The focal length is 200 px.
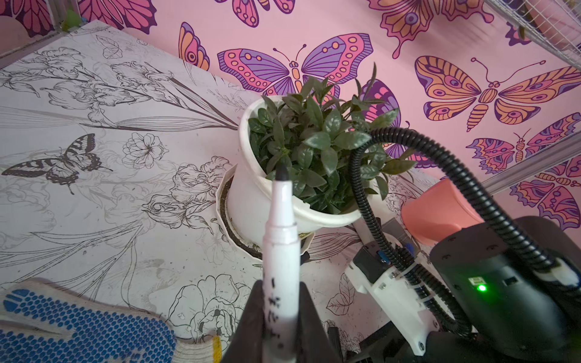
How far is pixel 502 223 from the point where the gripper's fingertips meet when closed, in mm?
140

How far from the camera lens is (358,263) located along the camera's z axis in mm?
228

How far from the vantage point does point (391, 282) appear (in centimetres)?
20.8

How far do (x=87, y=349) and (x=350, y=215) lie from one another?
255mm

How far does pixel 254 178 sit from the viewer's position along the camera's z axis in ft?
0.588

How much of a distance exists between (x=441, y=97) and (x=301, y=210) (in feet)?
1.750

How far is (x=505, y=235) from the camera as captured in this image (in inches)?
4.83

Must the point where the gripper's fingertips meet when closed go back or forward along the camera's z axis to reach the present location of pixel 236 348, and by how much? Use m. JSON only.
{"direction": "back", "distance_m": 0.041}

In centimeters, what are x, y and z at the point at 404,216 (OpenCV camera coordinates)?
(28.9, 8.4, 46.9)

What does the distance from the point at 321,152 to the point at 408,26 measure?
41.1 cm

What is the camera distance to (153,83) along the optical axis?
37.9cm

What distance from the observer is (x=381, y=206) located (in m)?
0.455

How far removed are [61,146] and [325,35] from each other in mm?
468

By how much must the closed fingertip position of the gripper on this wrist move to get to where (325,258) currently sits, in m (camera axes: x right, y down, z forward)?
(0.075, 0.072, 0.234)

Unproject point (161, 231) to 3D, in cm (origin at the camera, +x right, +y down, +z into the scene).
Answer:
(-14.5, 6.2, 25.2)

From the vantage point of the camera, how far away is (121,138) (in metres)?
0.296

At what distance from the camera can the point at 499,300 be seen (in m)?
0.124

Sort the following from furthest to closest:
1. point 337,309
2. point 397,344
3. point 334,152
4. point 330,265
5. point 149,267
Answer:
1. point 330,265
2. point 337,309
3. point 149,267
4. point 397,344
5. point 334,152

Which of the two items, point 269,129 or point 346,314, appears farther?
point 346,314

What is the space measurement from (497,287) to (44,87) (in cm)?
52.7

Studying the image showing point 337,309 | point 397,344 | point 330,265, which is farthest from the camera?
point 330,265

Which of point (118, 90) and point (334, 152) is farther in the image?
point (118, 90)

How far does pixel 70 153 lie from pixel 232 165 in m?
0.207

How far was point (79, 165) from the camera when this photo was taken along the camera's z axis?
0.836ft

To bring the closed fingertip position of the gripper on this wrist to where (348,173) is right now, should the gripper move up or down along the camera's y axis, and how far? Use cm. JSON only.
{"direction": "up", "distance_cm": 5.5}

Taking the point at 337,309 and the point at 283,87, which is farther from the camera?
the point at 283,87

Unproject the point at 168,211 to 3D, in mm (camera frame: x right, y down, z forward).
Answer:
(-145, 42, 268)
